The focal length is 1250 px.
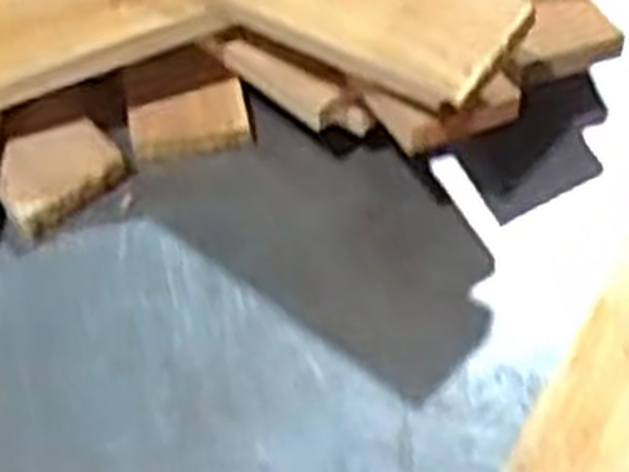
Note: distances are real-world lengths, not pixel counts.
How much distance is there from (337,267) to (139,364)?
103 mm

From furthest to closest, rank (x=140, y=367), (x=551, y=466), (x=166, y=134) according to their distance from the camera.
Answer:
1. (x=166, y=134)
2. (x=140, y=367)
3. (x=551, y=466)

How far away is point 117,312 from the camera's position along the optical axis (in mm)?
595

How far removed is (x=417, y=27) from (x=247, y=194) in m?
0.134

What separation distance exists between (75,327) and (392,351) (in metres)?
0.150

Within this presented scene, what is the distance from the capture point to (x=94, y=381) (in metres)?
0.577

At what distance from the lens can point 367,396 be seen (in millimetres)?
554

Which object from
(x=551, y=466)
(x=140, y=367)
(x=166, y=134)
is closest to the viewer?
(x=551, y=466)

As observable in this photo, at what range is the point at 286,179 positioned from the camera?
0.632 m

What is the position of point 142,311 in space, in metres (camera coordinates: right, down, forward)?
(-0.081, 0.035, 0.594)

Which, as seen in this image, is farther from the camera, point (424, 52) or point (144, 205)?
point (144, 205)

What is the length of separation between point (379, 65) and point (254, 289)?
123 millimetres

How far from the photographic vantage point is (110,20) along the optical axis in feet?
1.996

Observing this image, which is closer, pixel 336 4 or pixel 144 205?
pixel 336 4

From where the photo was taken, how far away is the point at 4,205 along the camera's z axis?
0.612 metres

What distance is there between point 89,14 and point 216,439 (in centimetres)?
21.6

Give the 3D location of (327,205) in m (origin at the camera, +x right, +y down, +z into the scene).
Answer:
(0.007, -0.015, 0.623)

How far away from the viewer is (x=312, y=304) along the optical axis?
586 millimetres

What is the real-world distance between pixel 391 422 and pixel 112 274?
15.7cm

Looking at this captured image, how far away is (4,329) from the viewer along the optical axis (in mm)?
592

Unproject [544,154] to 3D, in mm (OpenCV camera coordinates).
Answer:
(116, -41, 629)

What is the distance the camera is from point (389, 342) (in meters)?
0.570

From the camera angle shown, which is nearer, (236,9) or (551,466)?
(551,466)
